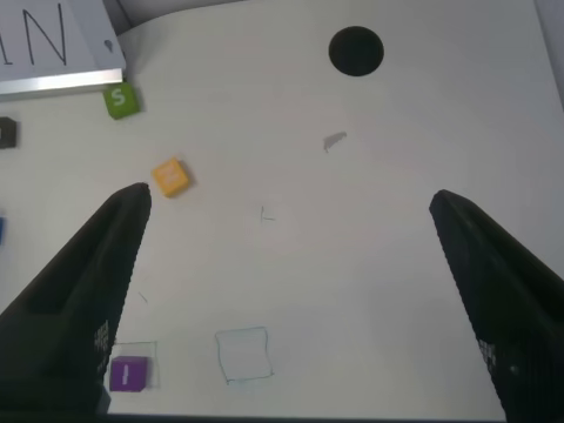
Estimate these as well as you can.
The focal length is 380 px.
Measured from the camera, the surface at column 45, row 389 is 6.5 cm away.
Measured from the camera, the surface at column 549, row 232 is 39.0 cm away.
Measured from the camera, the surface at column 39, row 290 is 8.0 cm away.
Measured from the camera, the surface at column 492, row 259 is 9.8 cm away.
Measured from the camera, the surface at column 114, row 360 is 35.0 cm away.
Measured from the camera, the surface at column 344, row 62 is 41.4 cm away.
